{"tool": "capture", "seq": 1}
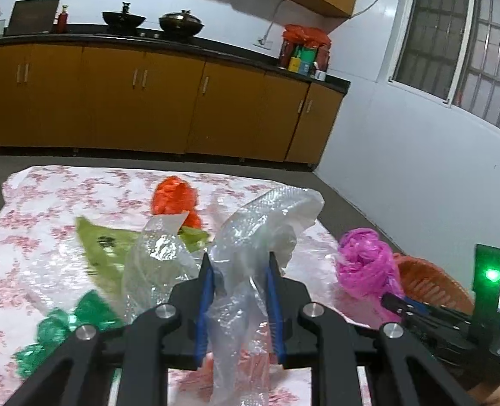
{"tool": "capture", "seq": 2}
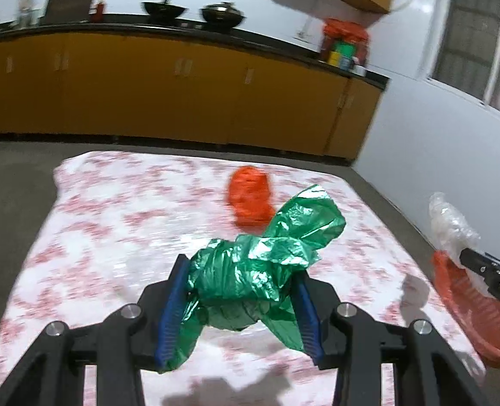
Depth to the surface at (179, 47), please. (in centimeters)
130.5

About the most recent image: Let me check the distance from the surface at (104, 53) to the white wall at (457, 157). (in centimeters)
223.2

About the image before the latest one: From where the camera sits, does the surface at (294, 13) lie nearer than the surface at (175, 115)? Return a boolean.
false

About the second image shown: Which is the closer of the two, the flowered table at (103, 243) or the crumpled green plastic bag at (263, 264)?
crumpled green plastic bag

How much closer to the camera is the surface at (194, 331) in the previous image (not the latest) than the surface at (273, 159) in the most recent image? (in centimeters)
184.6

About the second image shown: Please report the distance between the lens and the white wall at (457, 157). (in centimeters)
129.0

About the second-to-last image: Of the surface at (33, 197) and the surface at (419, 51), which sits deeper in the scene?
surface at (419, 51)

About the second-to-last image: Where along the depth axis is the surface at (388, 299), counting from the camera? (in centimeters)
25.8

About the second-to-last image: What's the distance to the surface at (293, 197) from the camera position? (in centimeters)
13.1

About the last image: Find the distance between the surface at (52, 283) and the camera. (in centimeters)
20.5

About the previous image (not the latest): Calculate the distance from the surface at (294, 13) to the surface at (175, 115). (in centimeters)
153.2

